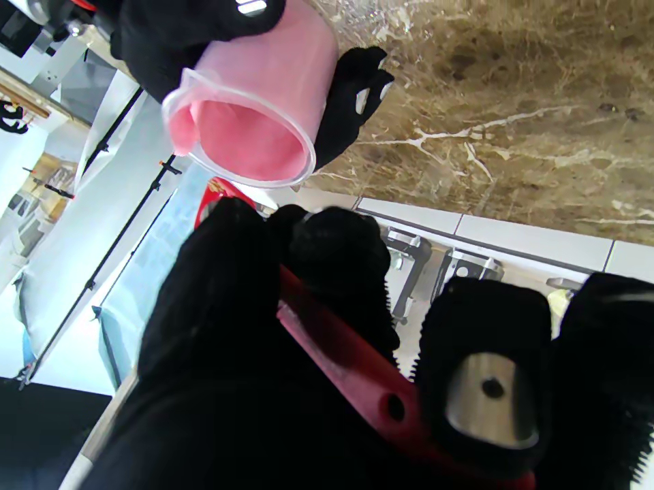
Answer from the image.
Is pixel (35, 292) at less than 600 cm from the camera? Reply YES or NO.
YES
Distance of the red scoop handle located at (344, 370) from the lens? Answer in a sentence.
In this image, the depth of the red scoop handle located at (344, 370) is roughly 7 cm.
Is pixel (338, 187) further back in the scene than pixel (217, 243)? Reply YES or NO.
YES
